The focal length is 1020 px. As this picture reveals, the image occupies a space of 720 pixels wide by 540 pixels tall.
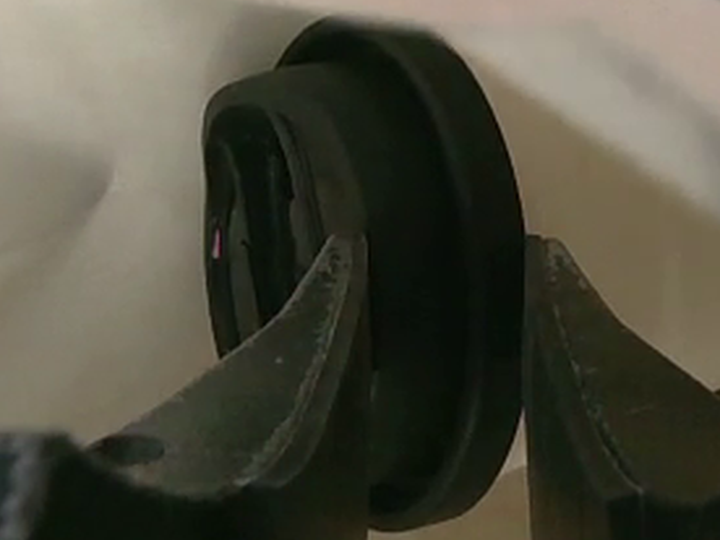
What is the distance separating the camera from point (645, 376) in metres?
0.09

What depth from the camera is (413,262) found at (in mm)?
137

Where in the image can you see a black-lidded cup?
(400, 155)

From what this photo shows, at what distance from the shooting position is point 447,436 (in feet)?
0.49

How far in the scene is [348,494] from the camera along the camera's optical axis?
0.348ft

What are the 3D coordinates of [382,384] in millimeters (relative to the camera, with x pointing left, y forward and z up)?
(-3, 144, -15)

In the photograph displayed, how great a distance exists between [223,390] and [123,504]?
0.05 metres

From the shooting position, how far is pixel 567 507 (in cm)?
9.5

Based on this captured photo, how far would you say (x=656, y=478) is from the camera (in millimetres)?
68

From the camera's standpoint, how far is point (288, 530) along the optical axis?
7.2 centimetres

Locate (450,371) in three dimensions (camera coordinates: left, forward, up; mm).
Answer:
(-12, 144, -13)

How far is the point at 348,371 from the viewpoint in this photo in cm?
10.4
